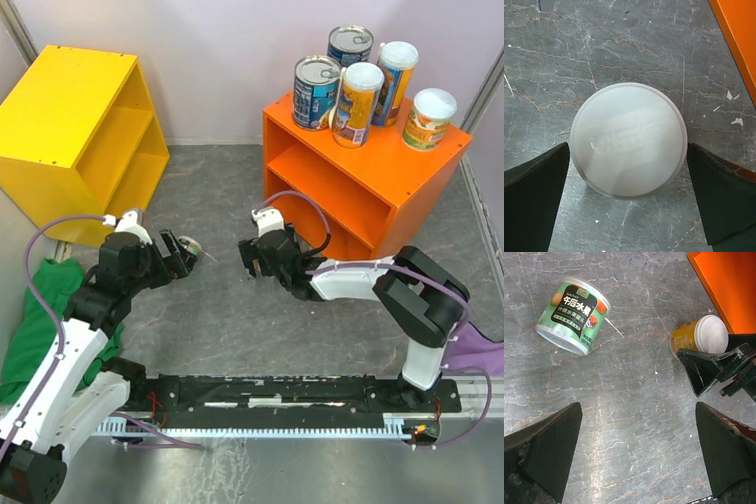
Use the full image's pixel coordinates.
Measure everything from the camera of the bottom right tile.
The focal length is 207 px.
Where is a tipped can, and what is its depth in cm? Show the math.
Location: (573, 317)
Edge pixels: (550, 303), (599, 327)
Span in the image = √((599 - 550)² + (327 - 303)²) = 55 px
Physical span ≈ 5.9 cm
Distance from the camera = focal length · physical span / span in the image = 207 · 5.9 / 55 = 22.2 cm
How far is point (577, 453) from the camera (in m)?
0.283
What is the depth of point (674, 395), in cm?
36.5
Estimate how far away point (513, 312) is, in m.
0.249
